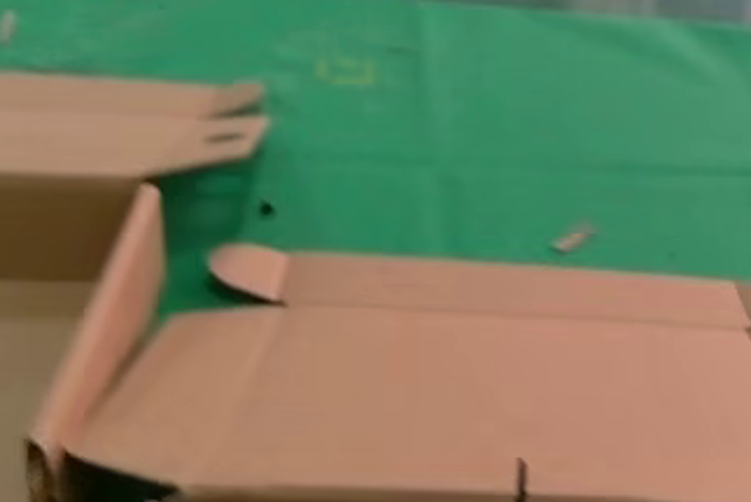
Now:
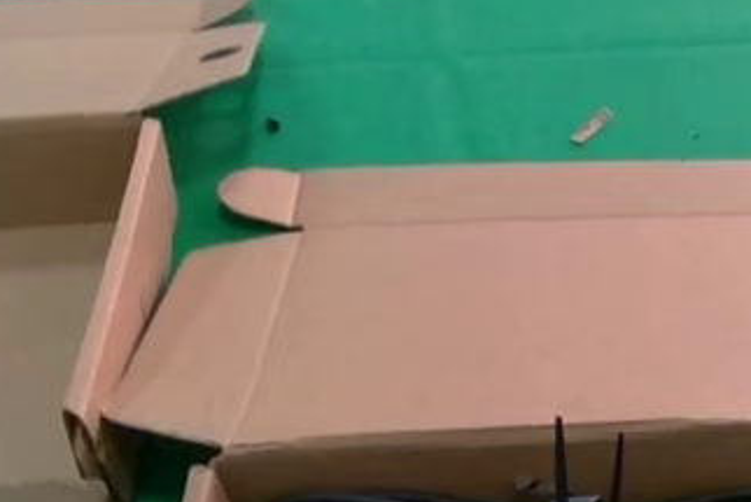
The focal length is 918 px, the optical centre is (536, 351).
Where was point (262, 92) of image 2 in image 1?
[260, 179]
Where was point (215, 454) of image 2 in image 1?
[174, 494]
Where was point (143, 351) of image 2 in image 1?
[113, 396]
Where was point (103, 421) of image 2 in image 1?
[65, 455]
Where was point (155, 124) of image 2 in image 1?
[152, 191]
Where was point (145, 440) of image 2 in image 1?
[102, 483]
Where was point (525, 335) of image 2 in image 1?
[493, 414]
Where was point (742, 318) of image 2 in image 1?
[706, 417]
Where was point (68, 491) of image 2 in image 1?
out of view
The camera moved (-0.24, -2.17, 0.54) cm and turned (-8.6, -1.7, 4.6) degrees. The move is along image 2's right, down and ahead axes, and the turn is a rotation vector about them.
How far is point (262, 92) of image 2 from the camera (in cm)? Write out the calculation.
Same point in image 1: (260, 179)
Lens distortion: small
Without the rotation = (260, 179) rotated by (8.6, 1.7, -4.6) degrees = (261, 56)
Disparity in y = 56 - 92 = -36 px
Pixels from centre = 56 - 351 = -295 px
Depth = (focal length × move down - pixels from centre × move ahead) / disparity = (918 × (-2.17) - (-295) × 0.54) / (-36) = (-1992.06 - (-159.3)) / (-36) = -1832.76 / (-36) = 50.9 cm
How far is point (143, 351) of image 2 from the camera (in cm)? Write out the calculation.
Same point in image 1: (113, 396)
Lens distortion: small
Without the rotation = (113, 396) rotated by (8.6, 1.7, -4.6) degrees = (145, 291)
Disparity in y = 291 - 351 = -60 px
Pixels from centre = 291 - 351 = -60 px
Depth = (focal length × move down - pixels from centre × move ahead) / disparity = (918 × (-2.17) - (-60) × 0.54) / (-60) = (-1992.06 - (-32.4)) / (-60) = -1959.66 / (-60) = 32.7 cm
